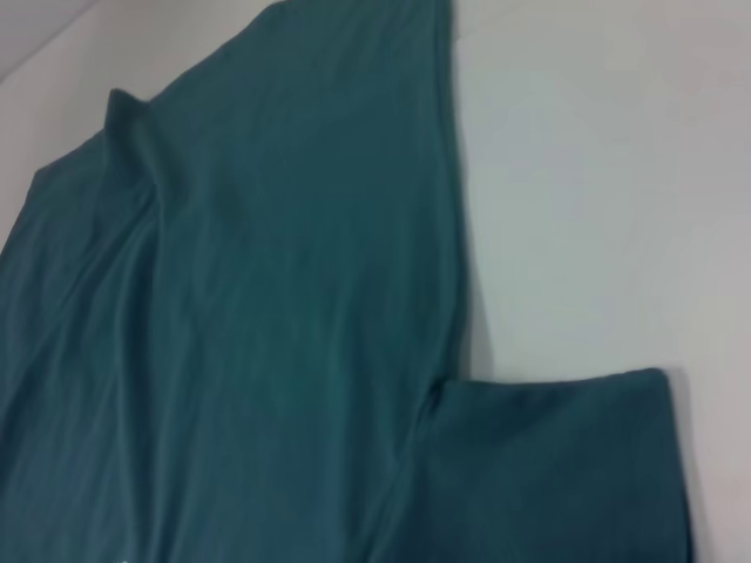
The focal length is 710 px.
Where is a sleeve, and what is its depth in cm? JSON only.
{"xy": [546, 472], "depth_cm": 23.8}
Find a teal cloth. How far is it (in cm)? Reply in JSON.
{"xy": [232, 275], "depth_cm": 41.7}
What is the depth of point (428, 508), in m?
0.254
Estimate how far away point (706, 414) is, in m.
0.219
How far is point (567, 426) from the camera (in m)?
0.243
